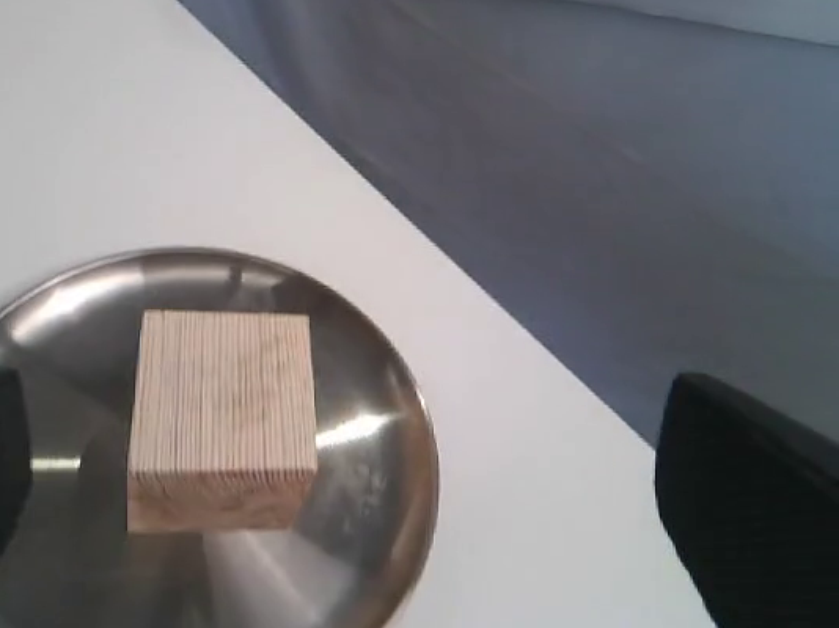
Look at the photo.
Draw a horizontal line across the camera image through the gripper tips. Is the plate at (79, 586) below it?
Yes
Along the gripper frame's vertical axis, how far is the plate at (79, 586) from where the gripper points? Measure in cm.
Down by 19.7 centimetres
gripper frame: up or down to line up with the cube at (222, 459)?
Down
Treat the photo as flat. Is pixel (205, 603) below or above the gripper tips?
Below
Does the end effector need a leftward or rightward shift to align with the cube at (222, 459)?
Left
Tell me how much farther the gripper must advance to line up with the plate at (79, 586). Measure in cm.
Around 18.2 centimetres
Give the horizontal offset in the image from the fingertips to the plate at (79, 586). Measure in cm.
Left by 11.7 centimetres
